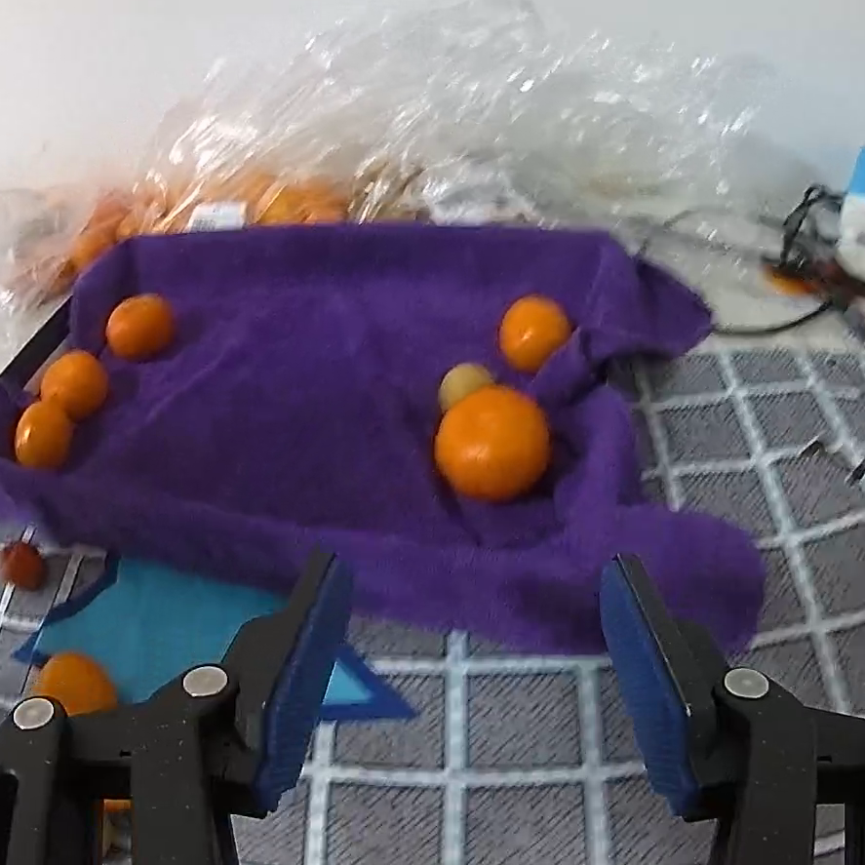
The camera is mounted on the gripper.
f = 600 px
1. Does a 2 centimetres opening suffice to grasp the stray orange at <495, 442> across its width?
No.
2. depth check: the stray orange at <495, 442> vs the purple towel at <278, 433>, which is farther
purple towel
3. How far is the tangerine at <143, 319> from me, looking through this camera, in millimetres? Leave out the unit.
298
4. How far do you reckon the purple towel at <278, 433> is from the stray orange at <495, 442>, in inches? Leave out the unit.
4.3
